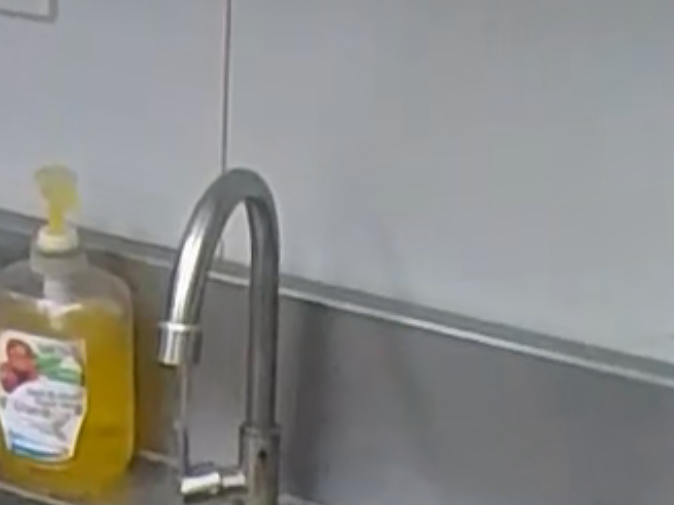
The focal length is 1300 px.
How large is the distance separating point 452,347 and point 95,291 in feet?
0.779

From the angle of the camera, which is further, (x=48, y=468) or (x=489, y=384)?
(x=48, y=468)

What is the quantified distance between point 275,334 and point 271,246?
0.094 m

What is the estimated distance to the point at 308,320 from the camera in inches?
32.97

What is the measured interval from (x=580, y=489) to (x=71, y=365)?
1.084 ft

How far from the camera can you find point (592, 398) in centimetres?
77.1

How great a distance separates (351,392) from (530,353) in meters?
0.132

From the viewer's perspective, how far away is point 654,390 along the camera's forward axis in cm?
75.4

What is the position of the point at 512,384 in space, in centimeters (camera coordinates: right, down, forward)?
(10.6, 8.0, 78.6)

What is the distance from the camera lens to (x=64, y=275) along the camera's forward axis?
2.783ft

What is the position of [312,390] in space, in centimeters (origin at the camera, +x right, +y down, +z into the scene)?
(-1.6, 9.1, 86.4)

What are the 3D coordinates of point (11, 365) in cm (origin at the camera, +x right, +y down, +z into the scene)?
(-20.9, 7.3, 85.1)

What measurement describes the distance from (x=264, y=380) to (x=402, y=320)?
0.130 m

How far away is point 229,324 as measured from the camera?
0.864 metres

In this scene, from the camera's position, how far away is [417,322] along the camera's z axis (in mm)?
802

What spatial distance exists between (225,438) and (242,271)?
0.140m

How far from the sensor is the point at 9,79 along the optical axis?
915mm

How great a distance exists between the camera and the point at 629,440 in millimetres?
772

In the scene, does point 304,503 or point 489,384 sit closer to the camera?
point 489,384

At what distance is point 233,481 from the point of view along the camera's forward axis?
0.842 meters
